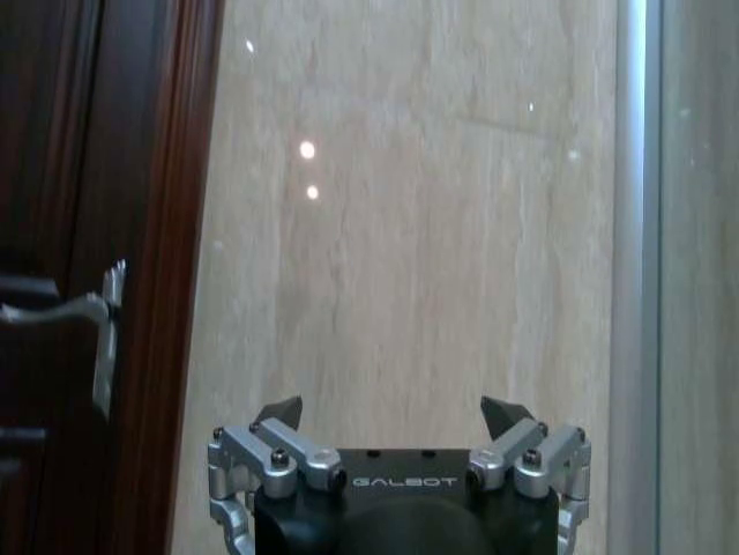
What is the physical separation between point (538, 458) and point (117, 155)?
0.541 m

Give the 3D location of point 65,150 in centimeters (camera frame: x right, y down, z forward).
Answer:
(-38.4, -12.5, 46.5)

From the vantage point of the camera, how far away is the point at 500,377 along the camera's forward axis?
1.409ft

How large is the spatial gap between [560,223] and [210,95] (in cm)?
41.5

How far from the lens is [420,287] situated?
0.423 meters

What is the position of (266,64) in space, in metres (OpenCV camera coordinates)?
(-0.118, -0.184, 0.415)

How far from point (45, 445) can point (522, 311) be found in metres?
0.576

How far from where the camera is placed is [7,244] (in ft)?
1.474

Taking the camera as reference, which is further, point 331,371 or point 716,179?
point 716,179

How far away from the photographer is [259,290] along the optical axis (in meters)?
0.397

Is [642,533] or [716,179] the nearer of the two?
[642,533]

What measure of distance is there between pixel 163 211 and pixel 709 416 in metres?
0.675

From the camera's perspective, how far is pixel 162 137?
38.2 centimetres

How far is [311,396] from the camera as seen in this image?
0.397 m

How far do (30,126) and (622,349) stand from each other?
75.1 centimetres

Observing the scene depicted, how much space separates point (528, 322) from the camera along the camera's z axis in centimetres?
43.9

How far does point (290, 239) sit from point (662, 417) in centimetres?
43.8

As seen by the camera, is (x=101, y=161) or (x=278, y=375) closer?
(x=278, y=375)

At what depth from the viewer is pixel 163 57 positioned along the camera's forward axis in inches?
15.43

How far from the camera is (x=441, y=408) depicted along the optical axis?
416 mm

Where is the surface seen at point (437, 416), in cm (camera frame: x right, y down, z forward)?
(7.3, 11.0, 41.5)
